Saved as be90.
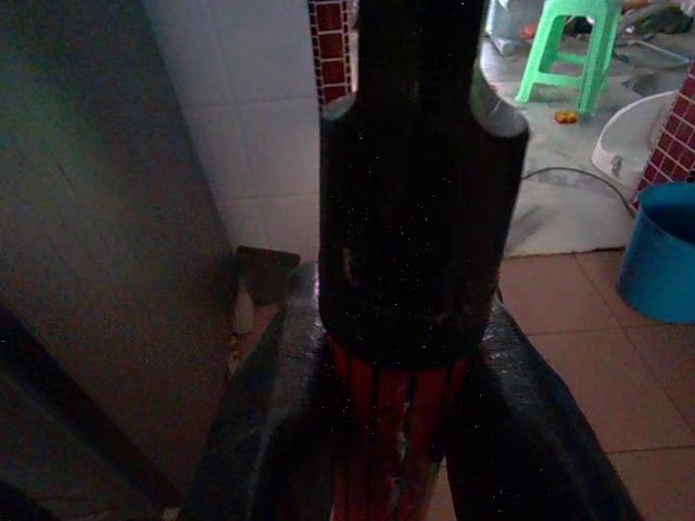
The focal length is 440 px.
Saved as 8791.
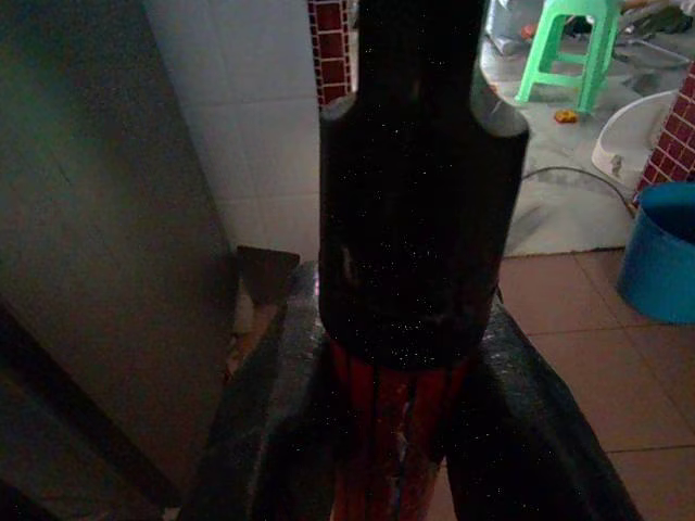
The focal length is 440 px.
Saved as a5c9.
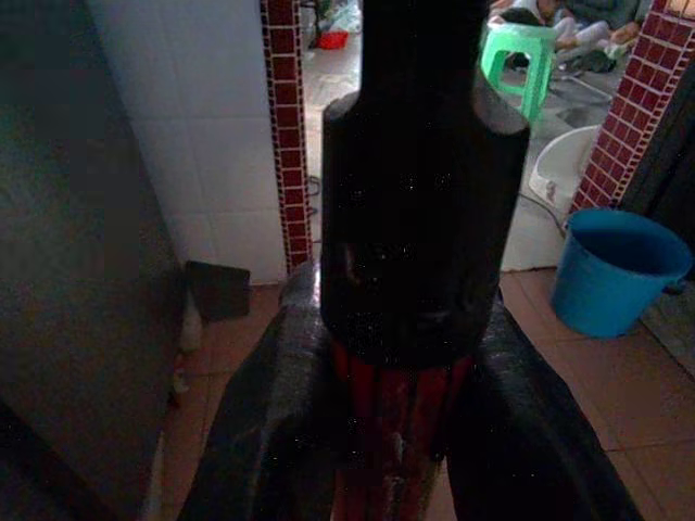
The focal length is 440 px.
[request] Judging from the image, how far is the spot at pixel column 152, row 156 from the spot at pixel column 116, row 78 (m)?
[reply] roughly 0.172 metres
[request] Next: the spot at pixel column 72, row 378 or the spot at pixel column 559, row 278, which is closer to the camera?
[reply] the spot at pixel column 72, row 378
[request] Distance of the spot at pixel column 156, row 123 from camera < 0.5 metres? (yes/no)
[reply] no
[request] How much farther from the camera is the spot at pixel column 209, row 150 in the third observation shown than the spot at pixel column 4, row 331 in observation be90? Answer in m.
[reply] 0.581 metres
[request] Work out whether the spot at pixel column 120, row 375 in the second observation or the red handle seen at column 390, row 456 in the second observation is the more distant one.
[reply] the spot at pixel column 120, row 375 in the second observation
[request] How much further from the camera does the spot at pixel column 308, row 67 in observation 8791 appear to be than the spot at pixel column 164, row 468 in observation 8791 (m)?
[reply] roughly 0.262 metres
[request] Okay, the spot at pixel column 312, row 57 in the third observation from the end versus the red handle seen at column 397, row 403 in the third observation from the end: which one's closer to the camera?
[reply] the red handle seen at column 397, row 403 in the third observation from the end
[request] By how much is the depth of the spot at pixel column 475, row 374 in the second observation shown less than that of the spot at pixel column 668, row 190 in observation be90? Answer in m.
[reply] 0.987 metres
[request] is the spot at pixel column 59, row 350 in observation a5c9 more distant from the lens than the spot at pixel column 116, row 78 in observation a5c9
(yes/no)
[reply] no
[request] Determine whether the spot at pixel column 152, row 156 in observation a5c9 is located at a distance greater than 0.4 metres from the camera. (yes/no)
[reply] yes
